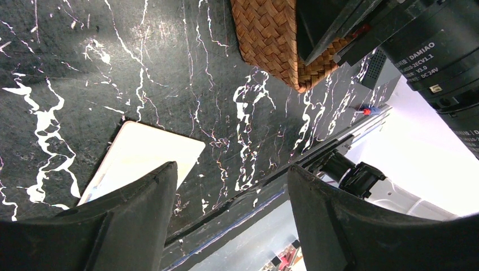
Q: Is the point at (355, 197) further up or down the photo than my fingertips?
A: down
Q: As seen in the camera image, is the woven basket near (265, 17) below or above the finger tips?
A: above
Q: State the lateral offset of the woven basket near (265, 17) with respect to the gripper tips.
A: 2.6 centimetres to the right
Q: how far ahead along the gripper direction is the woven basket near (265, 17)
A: 11.2 centimetres
